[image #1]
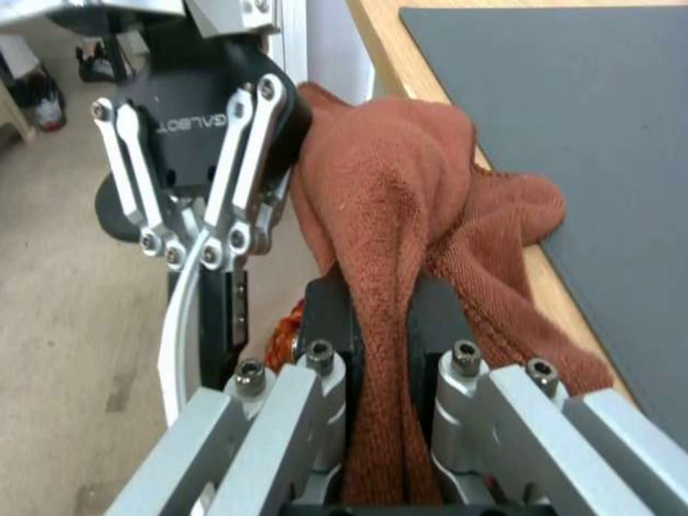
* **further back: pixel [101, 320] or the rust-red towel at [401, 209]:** Pixel [101, 320]
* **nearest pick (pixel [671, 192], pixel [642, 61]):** Pixel [671, 192]
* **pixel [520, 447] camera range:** 68 mm
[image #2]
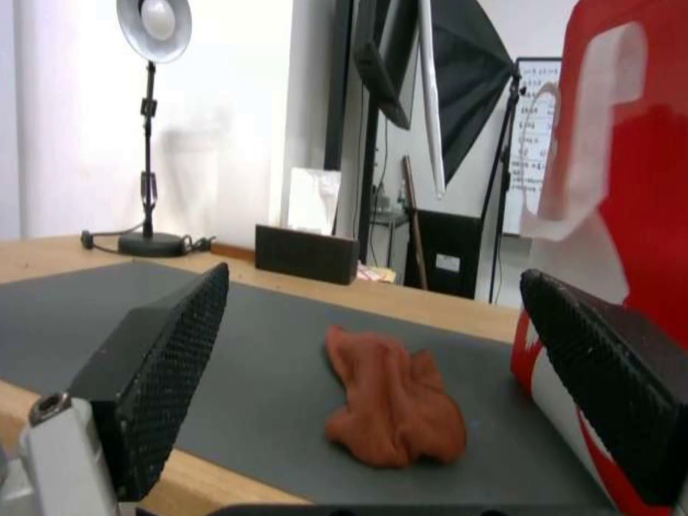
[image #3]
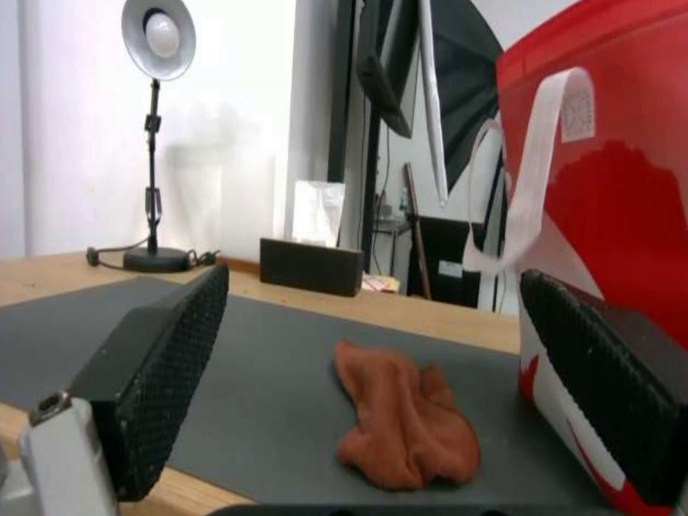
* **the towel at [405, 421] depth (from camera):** 303 mm
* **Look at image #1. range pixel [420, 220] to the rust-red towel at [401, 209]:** 7 mm
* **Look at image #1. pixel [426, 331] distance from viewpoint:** 98 mm
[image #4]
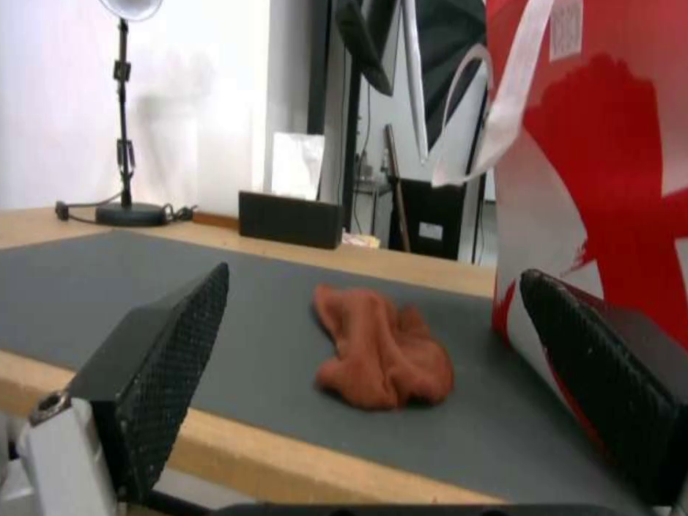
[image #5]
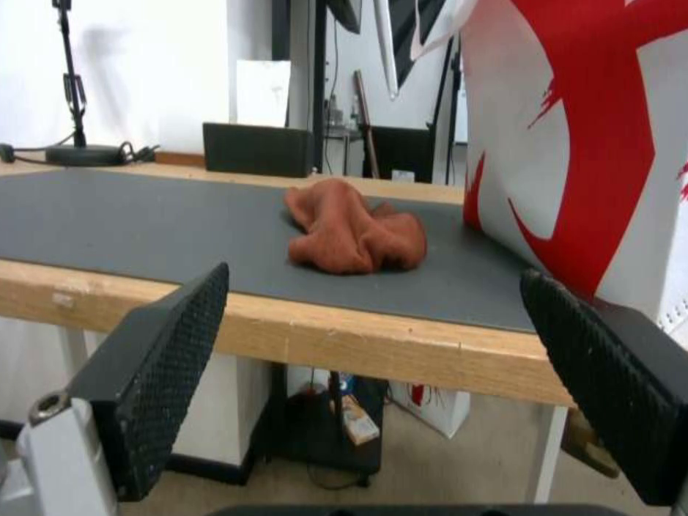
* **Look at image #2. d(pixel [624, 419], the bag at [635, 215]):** 215 mm
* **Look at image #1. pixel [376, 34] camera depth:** 317 mm
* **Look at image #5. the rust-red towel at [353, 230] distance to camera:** 306 mm
